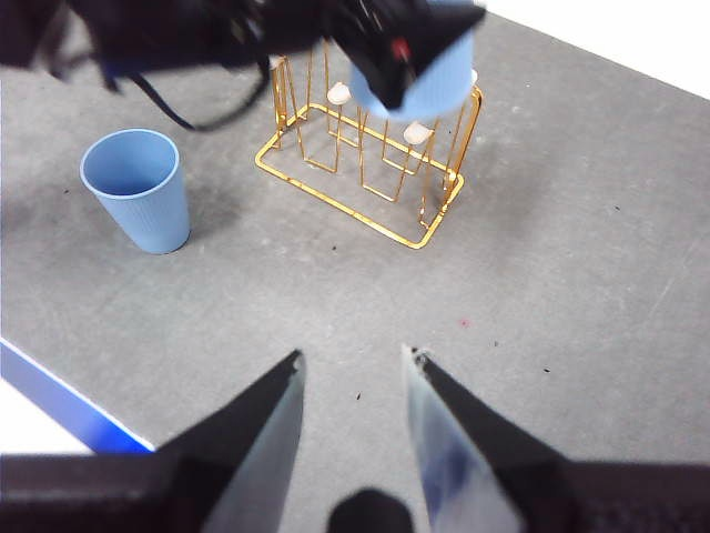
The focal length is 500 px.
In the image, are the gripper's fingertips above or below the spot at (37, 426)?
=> Above.
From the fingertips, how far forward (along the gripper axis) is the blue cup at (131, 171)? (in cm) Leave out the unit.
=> 37.7
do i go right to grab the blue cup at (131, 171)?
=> Nope.
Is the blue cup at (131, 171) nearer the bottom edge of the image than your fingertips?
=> Nope.
